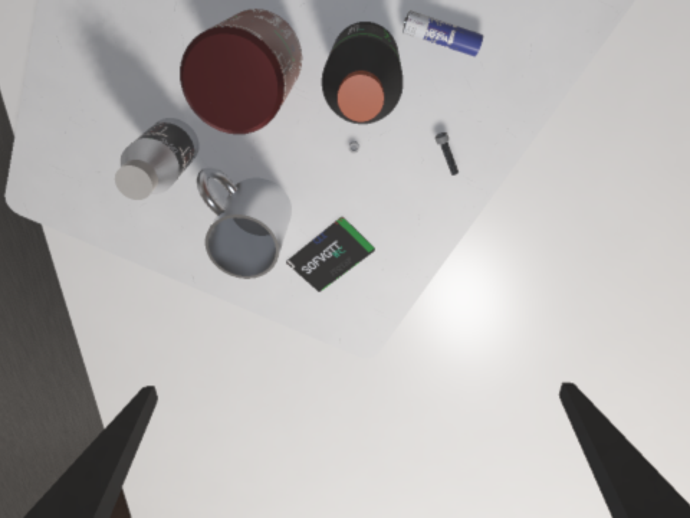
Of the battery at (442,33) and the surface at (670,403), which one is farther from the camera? surface at (670,403)
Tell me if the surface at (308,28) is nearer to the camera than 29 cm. No.
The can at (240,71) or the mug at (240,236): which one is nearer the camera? can
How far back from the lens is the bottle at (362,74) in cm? 33.4
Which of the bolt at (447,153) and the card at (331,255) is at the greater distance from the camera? card
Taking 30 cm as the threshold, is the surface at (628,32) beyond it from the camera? Yes.
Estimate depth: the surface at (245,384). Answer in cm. 67.3
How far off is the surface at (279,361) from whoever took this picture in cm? 64.9
